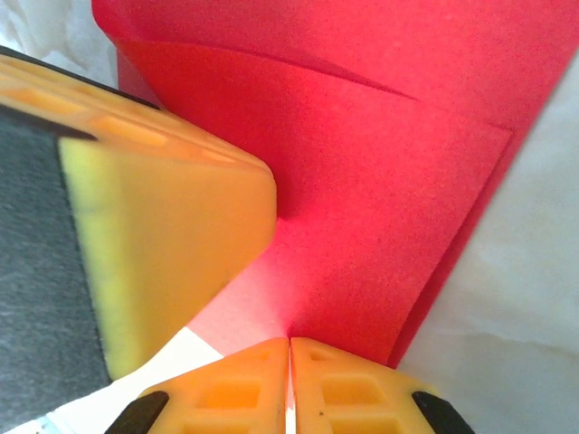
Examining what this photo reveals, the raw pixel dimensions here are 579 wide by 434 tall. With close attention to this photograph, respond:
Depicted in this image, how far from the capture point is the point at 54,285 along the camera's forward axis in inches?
1.58

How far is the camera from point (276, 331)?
0.095m

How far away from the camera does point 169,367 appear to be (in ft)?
0.456

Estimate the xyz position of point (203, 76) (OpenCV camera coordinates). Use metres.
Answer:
(-0.019, -0.032, 0.078)

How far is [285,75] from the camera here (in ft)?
0.224

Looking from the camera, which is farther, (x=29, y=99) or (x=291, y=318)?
(x=291, y=318)

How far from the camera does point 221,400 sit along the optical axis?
0.235 ft

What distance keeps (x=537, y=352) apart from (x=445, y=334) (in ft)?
0.049

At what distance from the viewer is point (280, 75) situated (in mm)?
69

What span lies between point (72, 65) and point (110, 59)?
20 millimetres

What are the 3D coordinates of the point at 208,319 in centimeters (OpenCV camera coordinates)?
(-2.5, 3.1, 11.1)

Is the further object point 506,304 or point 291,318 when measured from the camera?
point 291,318

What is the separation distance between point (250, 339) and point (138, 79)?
3.02 inches

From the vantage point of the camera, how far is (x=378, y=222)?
0.068 metres

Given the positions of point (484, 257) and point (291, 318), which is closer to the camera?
point (484, 257)

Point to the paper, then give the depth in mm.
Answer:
(381, 209), 67 mm

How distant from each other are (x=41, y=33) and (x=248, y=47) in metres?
0.083

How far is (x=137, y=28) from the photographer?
0.084 meters
